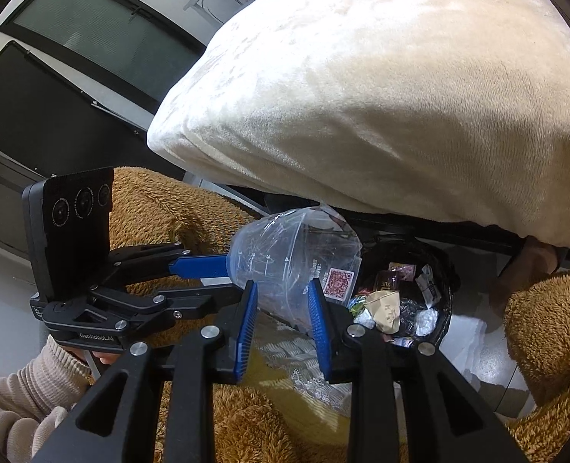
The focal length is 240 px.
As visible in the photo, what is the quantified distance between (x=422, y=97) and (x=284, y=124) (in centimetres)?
10.8

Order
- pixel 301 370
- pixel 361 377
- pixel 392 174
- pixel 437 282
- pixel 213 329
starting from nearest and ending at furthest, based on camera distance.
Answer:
pixel 361 377 → pixel 213 329 → pixel 392 174 → pixel 301 370 → pixel 437 282

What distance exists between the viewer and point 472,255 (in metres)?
0.383

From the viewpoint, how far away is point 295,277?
4.67 inches

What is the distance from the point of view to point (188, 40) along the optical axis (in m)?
1.192

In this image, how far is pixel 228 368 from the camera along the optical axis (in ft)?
0.212

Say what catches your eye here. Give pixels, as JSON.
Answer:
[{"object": "QR label", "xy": [338, 280]}, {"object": "brown fluffy throw", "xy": [221, 436]}]

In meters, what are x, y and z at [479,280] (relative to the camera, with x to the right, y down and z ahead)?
(0.408, 0.103, 0.361)

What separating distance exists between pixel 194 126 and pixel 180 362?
0.853ft

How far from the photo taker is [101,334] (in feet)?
0.263

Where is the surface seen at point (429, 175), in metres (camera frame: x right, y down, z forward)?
(0.109, -0.042, 0.150)

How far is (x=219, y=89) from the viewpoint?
8.87 inches

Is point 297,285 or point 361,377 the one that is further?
point 297,285

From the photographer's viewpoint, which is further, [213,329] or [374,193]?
[374,193]

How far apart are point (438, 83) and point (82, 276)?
253 mm

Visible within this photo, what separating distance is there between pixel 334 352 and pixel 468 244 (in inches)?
18.74

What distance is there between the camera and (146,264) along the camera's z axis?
0.158 metres

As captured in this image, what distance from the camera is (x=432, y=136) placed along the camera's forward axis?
11.5 centimetres
